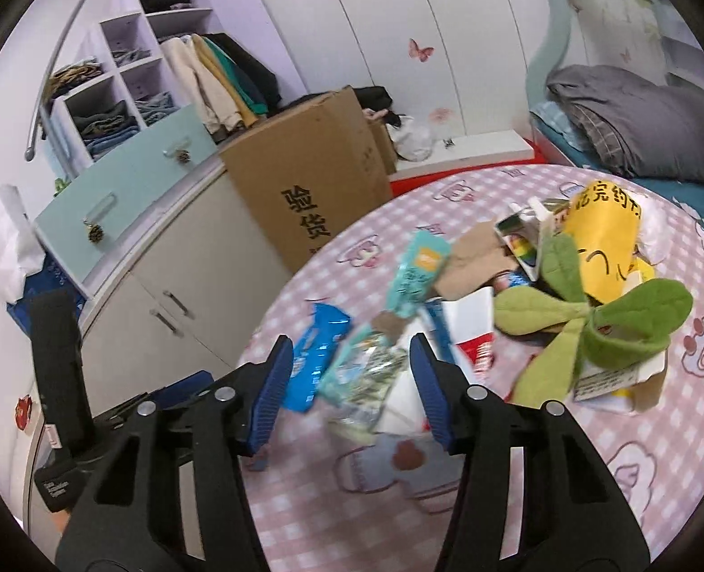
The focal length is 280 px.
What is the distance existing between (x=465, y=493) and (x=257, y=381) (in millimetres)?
69

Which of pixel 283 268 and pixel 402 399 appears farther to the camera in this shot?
pixel 283 268

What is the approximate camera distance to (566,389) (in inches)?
4.33

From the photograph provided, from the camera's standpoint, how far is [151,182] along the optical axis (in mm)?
673

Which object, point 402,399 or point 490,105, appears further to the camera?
point 490,105

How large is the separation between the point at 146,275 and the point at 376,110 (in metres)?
1.097

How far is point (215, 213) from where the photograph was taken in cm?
83.5

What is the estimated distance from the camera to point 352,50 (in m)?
0.979

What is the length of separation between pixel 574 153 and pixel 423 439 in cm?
115.7

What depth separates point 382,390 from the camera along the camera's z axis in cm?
16.8

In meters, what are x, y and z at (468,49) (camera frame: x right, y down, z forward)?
(0.550, -1.090, 0.848)

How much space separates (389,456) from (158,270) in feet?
2.481

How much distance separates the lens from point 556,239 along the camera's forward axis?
5.96 inches

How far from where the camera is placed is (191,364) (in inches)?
27.96

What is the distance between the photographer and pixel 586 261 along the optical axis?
0.127 meters

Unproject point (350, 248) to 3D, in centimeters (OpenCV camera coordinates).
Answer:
(-0.2, -4.2, 31.4)

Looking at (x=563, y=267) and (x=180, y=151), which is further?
(x=180, y=151)
